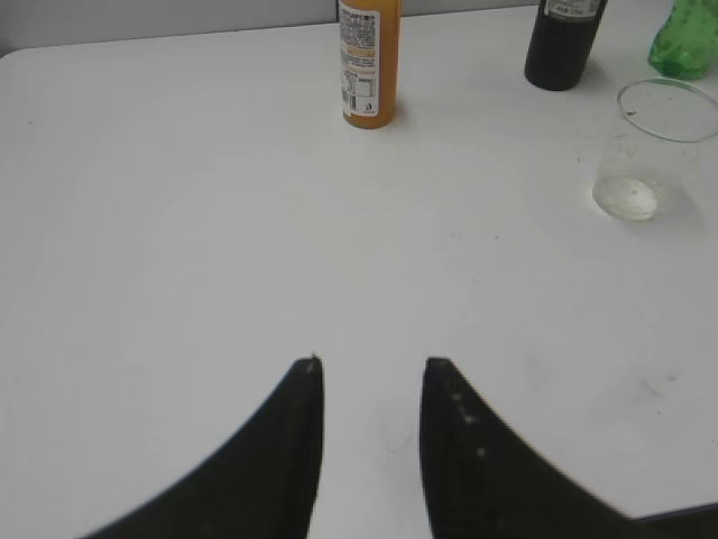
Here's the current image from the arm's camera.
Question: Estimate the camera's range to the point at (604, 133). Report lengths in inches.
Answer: 21 inches.

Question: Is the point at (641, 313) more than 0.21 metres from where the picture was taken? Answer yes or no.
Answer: Yes.

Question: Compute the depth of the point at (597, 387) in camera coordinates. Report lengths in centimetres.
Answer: 36 centimetres.

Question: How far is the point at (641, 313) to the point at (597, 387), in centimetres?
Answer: 7 centimetres.

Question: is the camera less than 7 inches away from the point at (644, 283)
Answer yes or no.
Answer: No.

